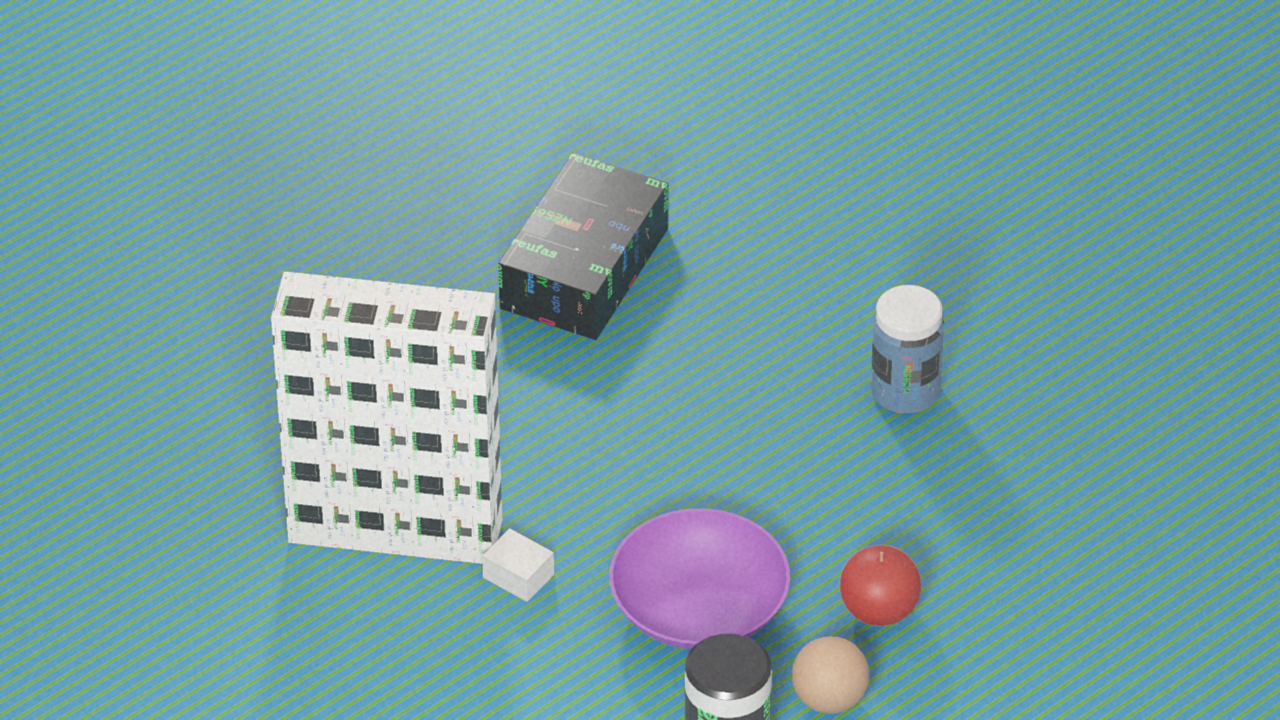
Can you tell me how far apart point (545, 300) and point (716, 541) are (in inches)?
12.89

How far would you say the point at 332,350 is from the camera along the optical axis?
180.27 inches

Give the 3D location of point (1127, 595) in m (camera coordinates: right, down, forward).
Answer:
(0.433, 0.209, 4.723)

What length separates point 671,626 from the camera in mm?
4694

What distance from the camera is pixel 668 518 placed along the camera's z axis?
4.737 meters

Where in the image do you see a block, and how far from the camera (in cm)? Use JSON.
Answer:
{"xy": [518, 565], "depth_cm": 471.1}

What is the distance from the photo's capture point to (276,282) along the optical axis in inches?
196.72

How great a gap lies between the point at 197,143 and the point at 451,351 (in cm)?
66.0

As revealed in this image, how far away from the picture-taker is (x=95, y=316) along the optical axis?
496.7 cm

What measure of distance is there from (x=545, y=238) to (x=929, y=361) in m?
0.388

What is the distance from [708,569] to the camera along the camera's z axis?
4740 millimetres

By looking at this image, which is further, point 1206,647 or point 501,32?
point 501,32

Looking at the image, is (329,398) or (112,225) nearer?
(329,398)

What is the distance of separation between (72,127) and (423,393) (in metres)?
0.699

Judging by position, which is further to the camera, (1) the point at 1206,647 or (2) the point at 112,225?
(2) the point at 112,225

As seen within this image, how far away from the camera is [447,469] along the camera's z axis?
4.667m

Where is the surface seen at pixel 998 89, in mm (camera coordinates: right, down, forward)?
(349, -263, 5176)

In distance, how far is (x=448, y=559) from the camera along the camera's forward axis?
15.596 ft
